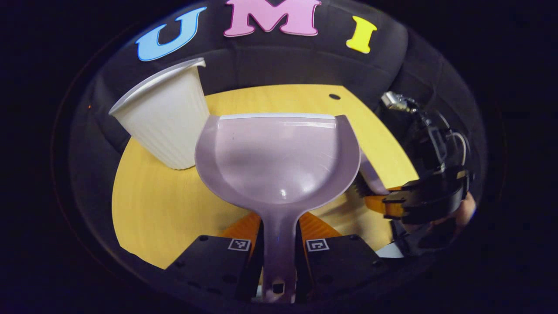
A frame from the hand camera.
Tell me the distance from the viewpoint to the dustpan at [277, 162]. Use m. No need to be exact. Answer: The depth is 0.16m.
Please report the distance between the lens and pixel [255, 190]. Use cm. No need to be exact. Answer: 15cm or so.
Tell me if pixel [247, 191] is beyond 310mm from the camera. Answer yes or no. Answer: no
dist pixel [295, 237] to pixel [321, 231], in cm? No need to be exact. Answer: That's roughly 2cm.
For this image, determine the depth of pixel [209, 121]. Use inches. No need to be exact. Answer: 6in.
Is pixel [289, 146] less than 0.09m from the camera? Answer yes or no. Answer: no
